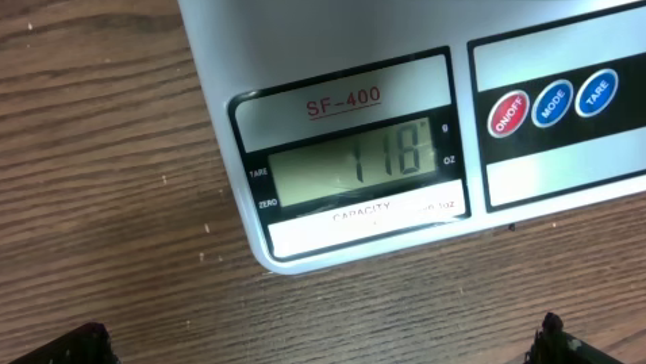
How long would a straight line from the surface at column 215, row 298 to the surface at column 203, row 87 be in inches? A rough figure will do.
~3 inches
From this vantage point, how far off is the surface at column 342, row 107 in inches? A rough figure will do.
~5 inches
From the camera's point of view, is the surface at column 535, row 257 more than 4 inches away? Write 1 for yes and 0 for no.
1
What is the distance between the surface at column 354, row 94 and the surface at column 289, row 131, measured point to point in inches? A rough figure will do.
~1 inch
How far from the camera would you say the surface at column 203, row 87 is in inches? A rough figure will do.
~5 inches
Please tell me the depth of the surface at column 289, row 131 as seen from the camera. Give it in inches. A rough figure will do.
~5 inches
